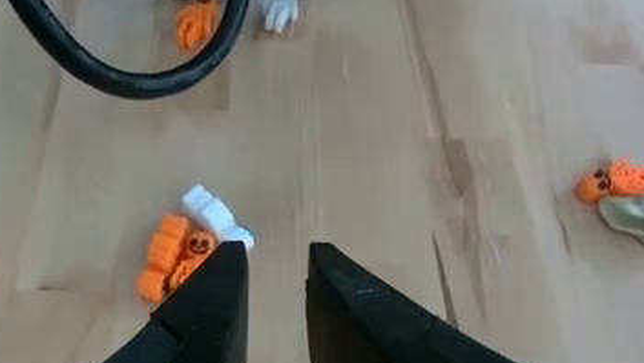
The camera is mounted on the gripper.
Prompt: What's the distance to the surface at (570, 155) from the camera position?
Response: Around 11.5 inches.

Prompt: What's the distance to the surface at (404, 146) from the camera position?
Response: Around 11.2 inches.

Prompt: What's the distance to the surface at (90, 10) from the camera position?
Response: Around 12.5 inches.

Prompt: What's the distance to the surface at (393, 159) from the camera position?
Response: Around 11.1 inches.

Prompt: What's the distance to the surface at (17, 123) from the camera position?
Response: Around 10.7 inches.

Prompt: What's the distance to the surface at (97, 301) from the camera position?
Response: Around 9.0 inches.

